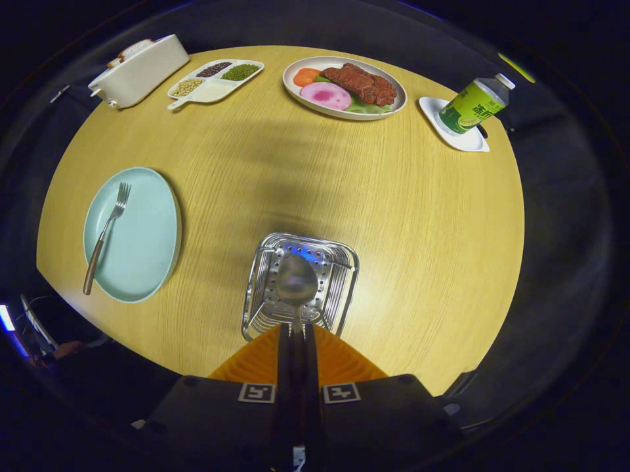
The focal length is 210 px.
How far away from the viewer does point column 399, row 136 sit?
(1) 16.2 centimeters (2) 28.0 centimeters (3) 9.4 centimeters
2
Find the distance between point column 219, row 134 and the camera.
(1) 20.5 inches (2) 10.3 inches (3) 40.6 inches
2
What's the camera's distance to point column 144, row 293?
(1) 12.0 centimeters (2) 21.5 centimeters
2
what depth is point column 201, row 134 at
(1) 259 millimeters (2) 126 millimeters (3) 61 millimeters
1
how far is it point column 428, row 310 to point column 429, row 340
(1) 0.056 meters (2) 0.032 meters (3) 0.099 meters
1
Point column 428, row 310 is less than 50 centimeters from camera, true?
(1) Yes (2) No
1
